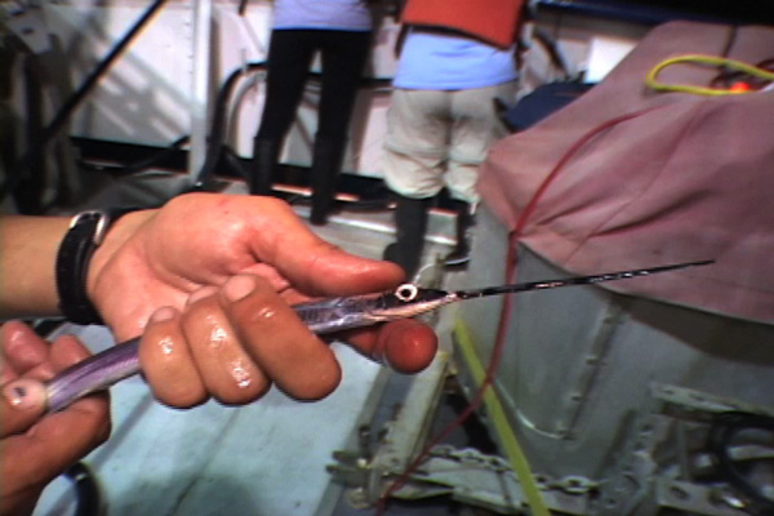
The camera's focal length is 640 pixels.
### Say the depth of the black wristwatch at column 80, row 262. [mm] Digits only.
320

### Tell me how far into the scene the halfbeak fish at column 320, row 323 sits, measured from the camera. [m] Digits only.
0.243

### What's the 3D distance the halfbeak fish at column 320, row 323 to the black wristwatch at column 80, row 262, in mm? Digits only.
152

